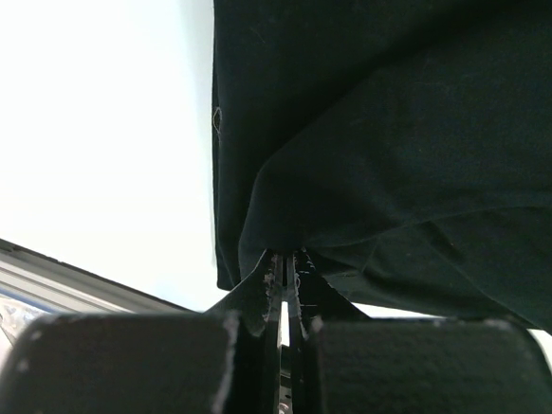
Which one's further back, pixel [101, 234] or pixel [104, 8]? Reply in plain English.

Of the pair pixel [101, 234] and pixel [104, 8], the one farther out is pixel [101, 234].

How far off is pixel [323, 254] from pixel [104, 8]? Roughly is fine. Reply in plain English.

Taking depth into account, pixel [104, 8] and pixel [323, 254] are 0.17m apart.

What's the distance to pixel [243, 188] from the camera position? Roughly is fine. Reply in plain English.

Pixel [243, 188] appears at a camera distance of 0.19m.

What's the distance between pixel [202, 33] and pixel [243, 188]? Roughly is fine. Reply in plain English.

The actual distance between pixel [202, 33] and pixel [243, 188] is close to 0.08m.

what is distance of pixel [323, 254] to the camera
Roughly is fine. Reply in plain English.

In camera coordinates, pixel [323, 254] has a depth of 0.19m.

